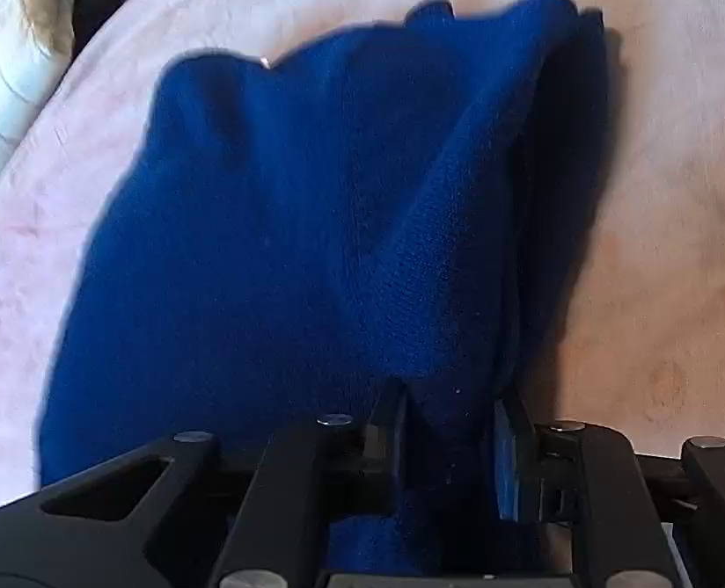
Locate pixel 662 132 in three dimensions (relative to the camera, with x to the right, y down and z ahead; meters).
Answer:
(0.085, -0.046, 0.167)

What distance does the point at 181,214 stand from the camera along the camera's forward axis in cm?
21.7

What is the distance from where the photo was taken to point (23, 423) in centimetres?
34.3

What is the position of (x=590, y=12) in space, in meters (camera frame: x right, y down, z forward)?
(0.073, -0.092, 0.189)

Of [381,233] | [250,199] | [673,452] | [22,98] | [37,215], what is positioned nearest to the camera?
[673,452]

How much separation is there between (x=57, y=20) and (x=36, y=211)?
32.6 cm

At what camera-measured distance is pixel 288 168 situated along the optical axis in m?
0.193

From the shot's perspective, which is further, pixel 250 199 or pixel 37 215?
pixel 37 215

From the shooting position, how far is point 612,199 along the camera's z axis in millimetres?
169

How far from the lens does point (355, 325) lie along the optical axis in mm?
158

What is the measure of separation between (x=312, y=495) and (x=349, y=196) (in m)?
0.101

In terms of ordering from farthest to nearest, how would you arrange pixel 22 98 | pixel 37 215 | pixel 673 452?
1. pixel 22 98
2. pixel 37 215
3. pixel 673 452

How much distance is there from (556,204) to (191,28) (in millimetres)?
384

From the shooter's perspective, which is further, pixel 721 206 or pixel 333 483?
pixel 721 206

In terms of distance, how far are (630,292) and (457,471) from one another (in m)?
0.069

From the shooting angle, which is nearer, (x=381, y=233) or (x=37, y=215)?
(x=381, y=233)

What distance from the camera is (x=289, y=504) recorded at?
0.245ft

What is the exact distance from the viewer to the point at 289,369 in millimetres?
167

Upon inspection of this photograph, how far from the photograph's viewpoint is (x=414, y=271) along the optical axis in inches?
5.39

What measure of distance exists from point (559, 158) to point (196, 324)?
0.385 ft

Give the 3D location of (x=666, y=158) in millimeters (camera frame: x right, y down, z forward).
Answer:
(83, -37, 163)

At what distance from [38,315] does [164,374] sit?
0.254m

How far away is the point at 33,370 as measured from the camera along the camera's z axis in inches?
14.23
